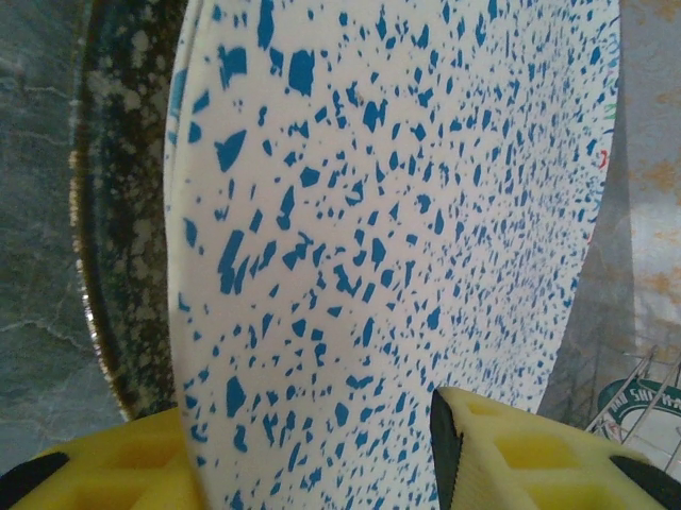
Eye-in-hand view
### Determine whether the dark-rimmed plate at x=112, y=213 is located at a distance greater than 5 inches from the camera.
[1] Yes
[2] No
2

### Tell me how far it is between the dark-rimmed plate at x=112, y=213 and the speckled plate at x=394, y=244.
[1] 5.3 inches
[2] 2.7 inches
2

### How far from the camera would you say the speckled plate at x=394, y=244 is?
[1] 1.3 inches
[2] 8.2 inches
[3] 4.5 inches
[4] 2.4 inches
3

### Compute the depth of the surface at x=293, y=168 in camera coordinates.
[1] 6.6 inches
[2] 4.5 inches
[3] 3.0 inches
3

### Please report the distance between the lens and the surface at x=222, y=188.
[1] 3.8 inches
[2] 2.4 inches
[3] 1.0 inches
[4] 1.6 inches
2

### Need to know if the surface at x=636, y=180 is further from the camera than the surface at x=465, y=33.
[1] Yes
[2] No
1

